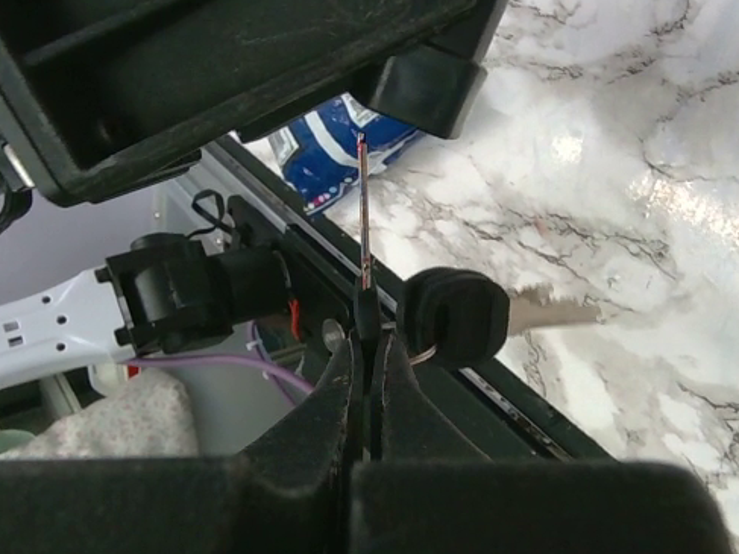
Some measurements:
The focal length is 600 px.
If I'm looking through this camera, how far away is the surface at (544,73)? 11.7 inches
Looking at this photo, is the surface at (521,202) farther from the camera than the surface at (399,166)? no
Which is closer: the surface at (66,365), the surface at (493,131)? the surface at (493,131)
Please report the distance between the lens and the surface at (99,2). 4.4 inches
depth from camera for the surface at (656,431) 11.5 inches
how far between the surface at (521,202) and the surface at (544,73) 2.7 inches
